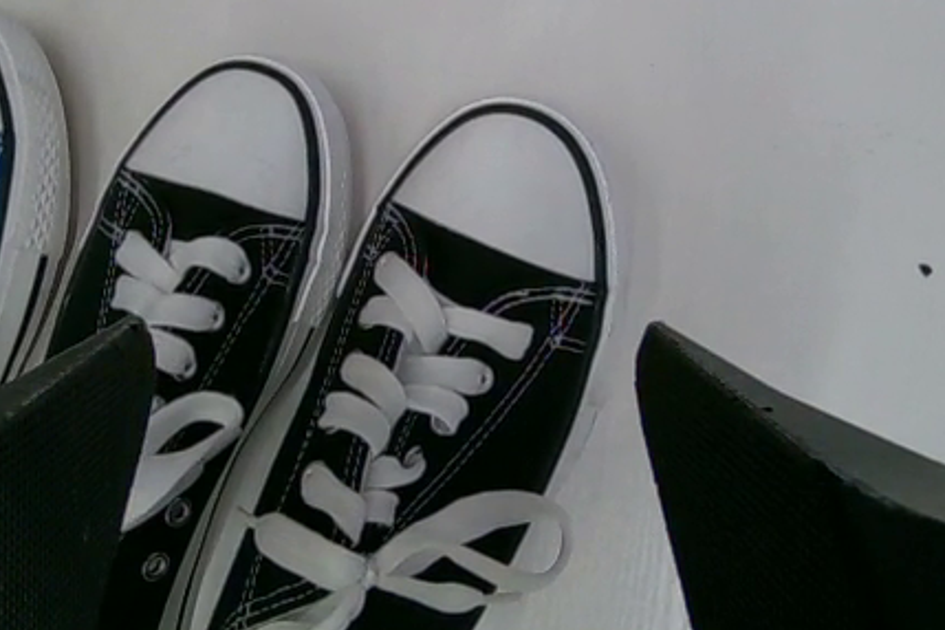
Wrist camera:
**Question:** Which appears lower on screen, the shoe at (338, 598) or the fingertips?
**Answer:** The shoe at (338, 598).

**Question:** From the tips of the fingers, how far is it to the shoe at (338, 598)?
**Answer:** Roughly 94 millimetres.

